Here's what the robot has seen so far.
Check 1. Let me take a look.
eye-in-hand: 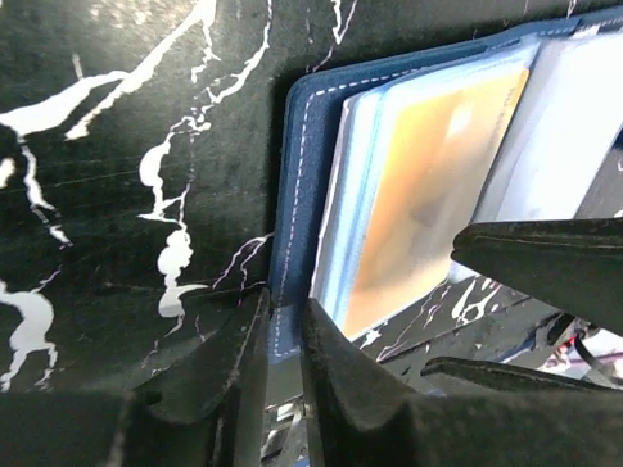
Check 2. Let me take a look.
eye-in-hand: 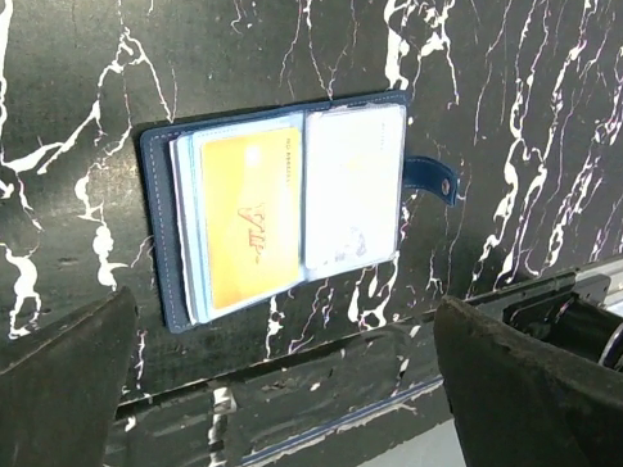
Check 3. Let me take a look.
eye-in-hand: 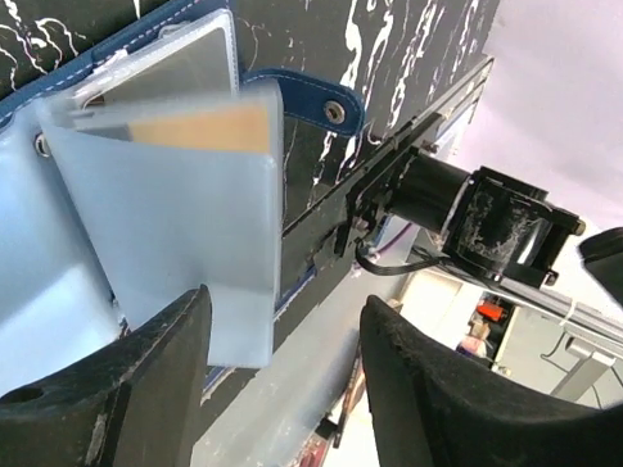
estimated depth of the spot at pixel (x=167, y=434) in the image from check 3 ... 10.0 centimetres
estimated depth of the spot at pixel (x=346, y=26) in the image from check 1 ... 10.7 centimetres
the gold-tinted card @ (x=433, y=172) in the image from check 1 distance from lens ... 13.7 centimetres
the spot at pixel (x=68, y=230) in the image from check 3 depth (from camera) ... 13.9 centimetres
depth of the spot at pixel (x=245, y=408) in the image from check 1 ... 8.3 centimetres
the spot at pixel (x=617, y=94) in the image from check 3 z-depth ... 59.6 centimetres
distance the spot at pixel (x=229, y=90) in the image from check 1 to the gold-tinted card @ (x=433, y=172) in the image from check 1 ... 6.3 centimetres
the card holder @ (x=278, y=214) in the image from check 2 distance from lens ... 25.6 centimetres
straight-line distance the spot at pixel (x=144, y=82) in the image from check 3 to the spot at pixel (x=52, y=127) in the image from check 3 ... 3.1 centimetres
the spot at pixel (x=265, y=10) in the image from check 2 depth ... 22.7 centimetres
